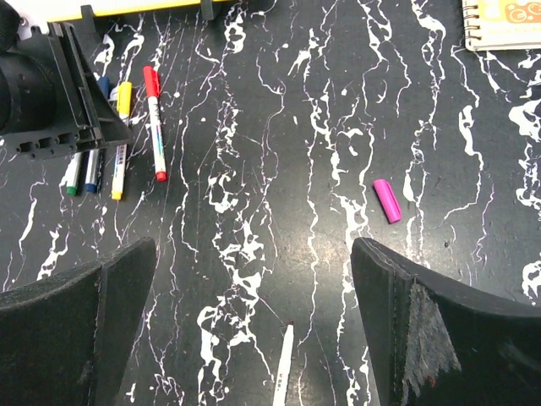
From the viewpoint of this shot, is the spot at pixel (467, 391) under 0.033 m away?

No.

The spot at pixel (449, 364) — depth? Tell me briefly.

Approximately 0.07 m.

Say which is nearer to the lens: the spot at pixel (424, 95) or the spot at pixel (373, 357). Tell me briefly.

It looks like the spot at pixel (373, 357) is nearer.

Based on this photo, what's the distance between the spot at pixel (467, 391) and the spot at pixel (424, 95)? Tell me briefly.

Around 0.33 m.

